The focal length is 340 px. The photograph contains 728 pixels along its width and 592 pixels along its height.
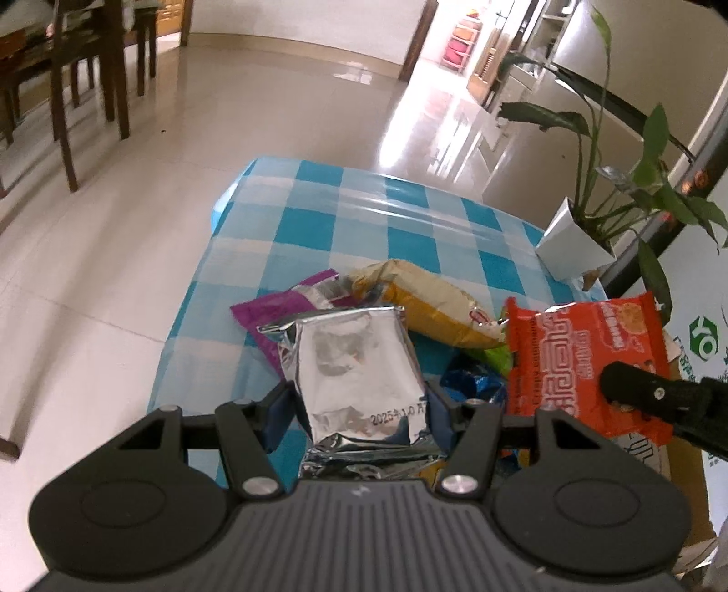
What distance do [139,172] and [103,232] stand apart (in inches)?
10.20

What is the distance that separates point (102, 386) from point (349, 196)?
1.585ft

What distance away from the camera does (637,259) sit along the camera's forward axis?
1.551 feet

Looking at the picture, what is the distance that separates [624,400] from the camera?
122 mm

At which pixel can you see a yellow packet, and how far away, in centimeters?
(428,301), 23.1 centimeters

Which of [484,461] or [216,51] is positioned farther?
[216,51]

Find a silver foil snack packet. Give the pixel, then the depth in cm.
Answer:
(355,369), 12.7 cm

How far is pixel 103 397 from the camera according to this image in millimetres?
414

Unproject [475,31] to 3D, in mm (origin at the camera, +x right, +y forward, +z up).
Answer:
(1361, 2839, 3245)

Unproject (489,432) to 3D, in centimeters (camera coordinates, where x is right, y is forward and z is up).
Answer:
(3.3, 7.8, -3.2)

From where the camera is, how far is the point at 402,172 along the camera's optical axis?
1.11m

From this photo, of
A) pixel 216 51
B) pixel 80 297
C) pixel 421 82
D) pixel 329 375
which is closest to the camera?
pixel 329 375

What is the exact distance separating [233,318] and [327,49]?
8.033 ft

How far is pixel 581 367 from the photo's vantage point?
0.15m

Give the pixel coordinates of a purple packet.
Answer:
[273,314]

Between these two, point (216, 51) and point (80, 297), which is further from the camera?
point (216, 51)

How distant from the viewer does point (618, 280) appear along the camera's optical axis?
51.8cm

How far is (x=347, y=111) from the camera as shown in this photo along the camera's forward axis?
53.30 inches

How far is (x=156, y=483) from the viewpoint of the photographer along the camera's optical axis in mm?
53

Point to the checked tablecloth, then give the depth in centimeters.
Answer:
(364, 228), 34.3 centimeters

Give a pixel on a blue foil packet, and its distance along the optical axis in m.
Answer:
(473, 383), 0.234 m

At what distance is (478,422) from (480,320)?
0.15 meters
